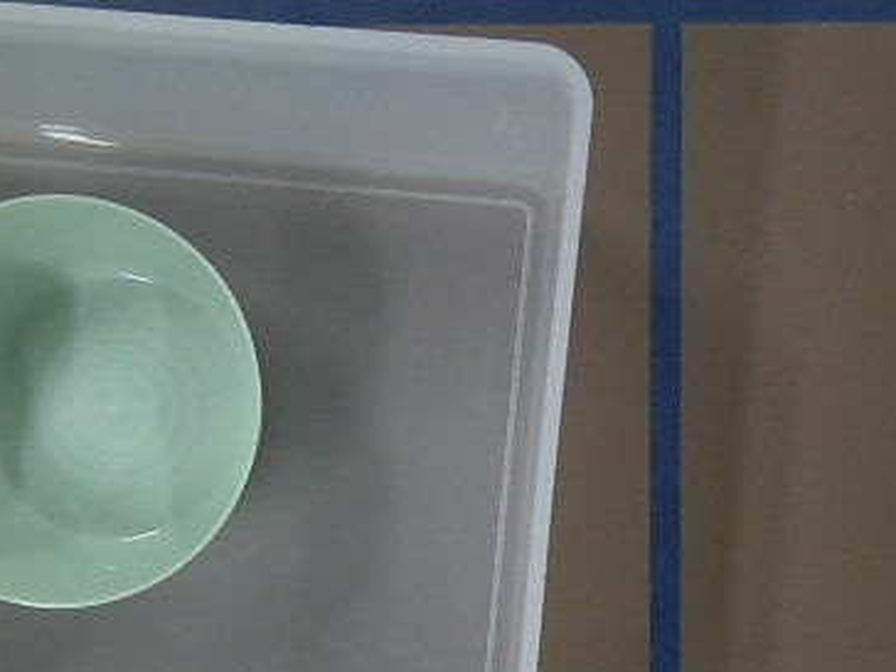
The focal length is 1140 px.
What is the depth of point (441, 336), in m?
0.372
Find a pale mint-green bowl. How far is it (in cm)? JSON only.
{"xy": [60, 397], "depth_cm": 37.4}
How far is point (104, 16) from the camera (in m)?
0.275
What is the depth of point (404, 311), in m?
0.372
